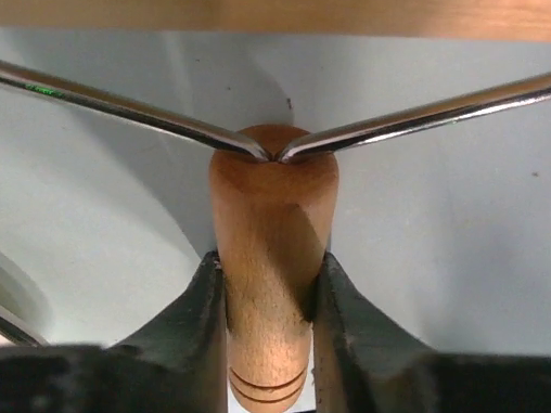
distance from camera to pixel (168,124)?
~0.104 meters.

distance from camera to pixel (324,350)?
~0.102 meters.

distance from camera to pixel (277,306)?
~0.119 meters.

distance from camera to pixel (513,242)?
~0.144 meters.

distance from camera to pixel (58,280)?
~0.156 meters.

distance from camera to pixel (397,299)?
~0.167 meters.

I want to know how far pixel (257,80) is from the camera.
~0.105 meters.

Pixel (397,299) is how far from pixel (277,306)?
~0.065 meters.

